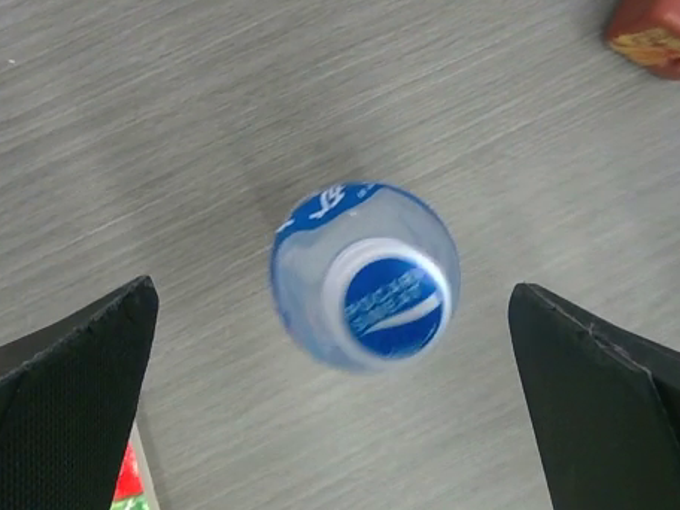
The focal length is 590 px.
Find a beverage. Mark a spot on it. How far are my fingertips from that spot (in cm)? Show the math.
Where the fingertips would meet: at (338, 290), depth ~ 14.9 cm
Beverage: at (366, 260), depth ~ 16.6 cm
Ahead = object depth - fingertip depth = 16.6 - 14.9 = 1.7 cm
Right of the fingertips ~ 0.7 cm
Down from the fingertips ~ -0.6 cm
Distance = sqrt(ahead**2 + right**2 + down**2) = sqrt(1.7**2 + 0.7**2 + (-0.6)**2) = 1.9 cm
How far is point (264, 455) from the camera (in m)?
0.343
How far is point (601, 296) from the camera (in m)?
0.362
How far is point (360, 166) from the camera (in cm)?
34.4
